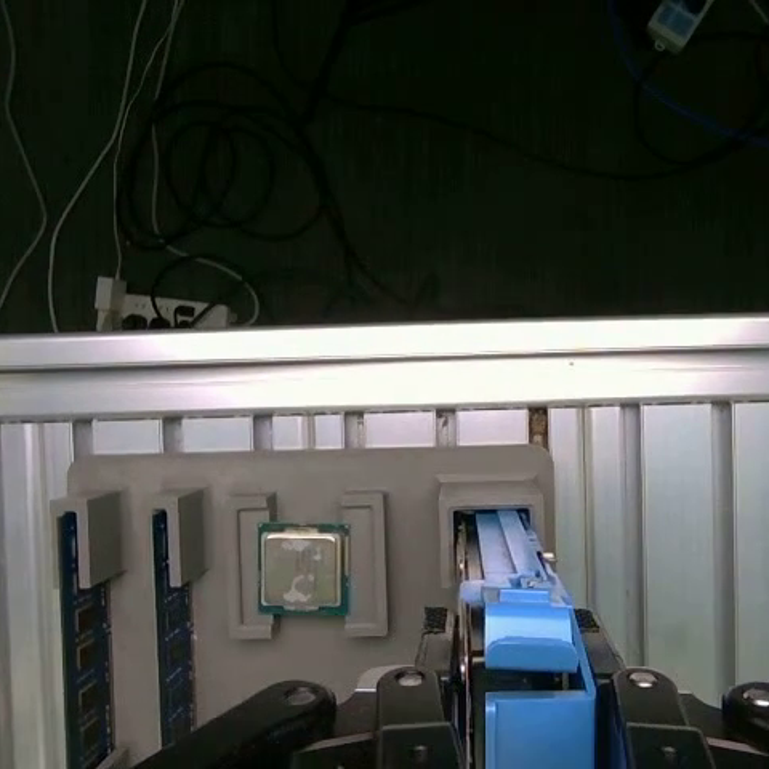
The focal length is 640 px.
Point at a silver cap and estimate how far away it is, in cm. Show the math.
Pixel: (301, 567)
Endpoints: (304, 524), (304, 614)
Size in pixels = 614 - 524 = 90 px
Real size ~ 3.7 cm
Distance = focal length * real size / size in pixels = 640 * 3.7 / 90 = 26.3 cm
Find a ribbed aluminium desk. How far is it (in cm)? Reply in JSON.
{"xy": [763, 483], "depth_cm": 27.5}
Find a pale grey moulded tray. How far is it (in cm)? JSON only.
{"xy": [138, 483], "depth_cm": 26.7}
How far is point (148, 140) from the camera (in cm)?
110.7
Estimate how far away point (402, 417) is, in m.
0.275
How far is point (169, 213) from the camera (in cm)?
110.7
